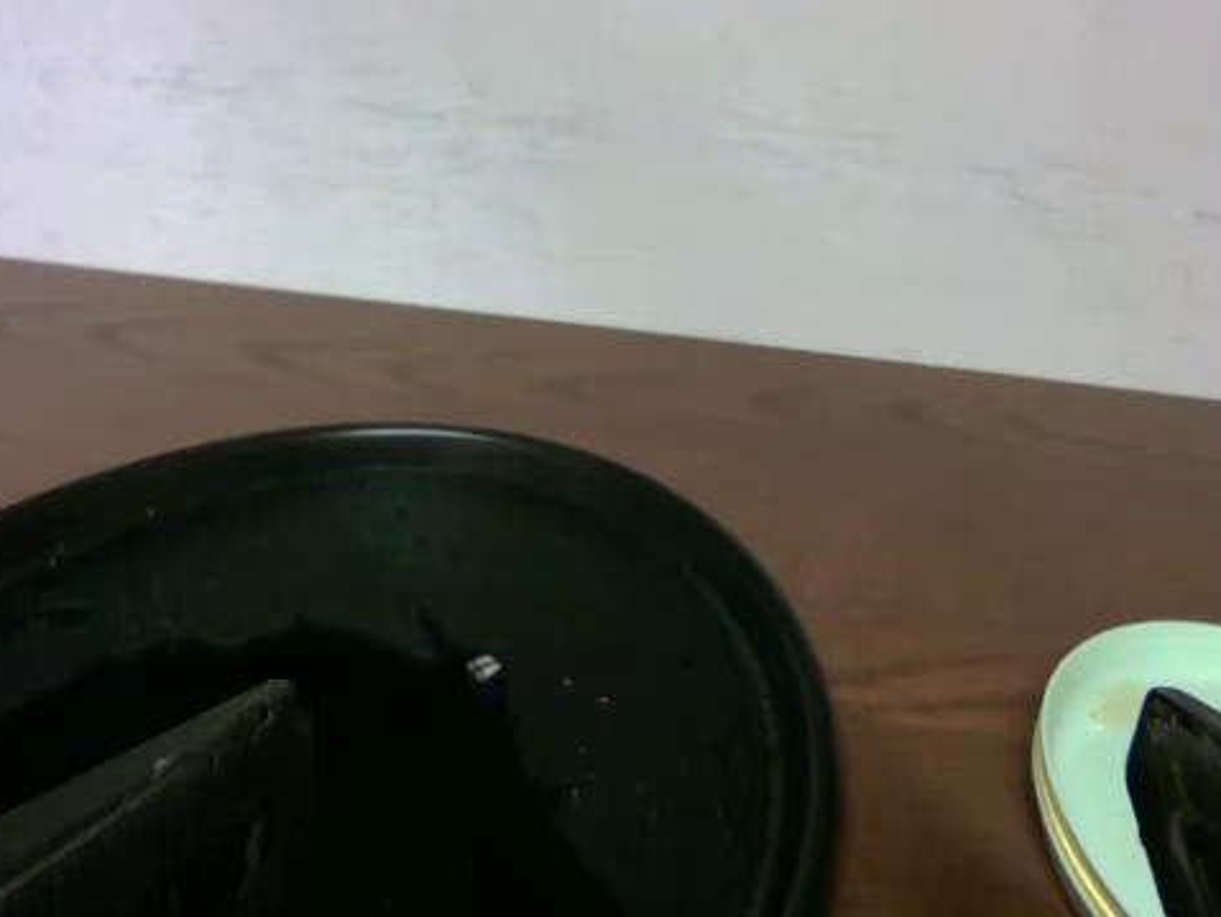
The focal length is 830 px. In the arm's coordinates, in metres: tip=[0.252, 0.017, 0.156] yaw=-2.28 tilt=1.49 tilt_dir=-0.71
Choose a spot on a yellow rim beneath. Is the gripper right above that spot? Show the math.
Yellow rim beneath: at (1074, 862)
Spot straight below the gripper: below the picture
Error right in the picture: about 0.123 m
Error up in the picture: about 0.102 m
Picture right, in the arm's axes = (cos(yaw), sin(yaw)) = (cos(-2.28), sin(-2.28)) = (-0.651, -0.759)
Picture up, in the arm's axes = (-sin(yaw), cos(yaw)) = (0.759, -0.651)
Move = error right * picture right + error up * picture up = 0.123 * (-0.651, -0.759) + 0.102 * (0.759, -0.651) = (-0.003, -0.160) m
Target = tip + move = (0.252, 0.017) + (-0.003, -0.160) = (0.249, -0.143) m
Length of the move = sqrt((-0.003)^2 + (-0.160)^2) = 0.160 m
Lined up (within 0.02 m)? 0.160 >= 0.02, so no
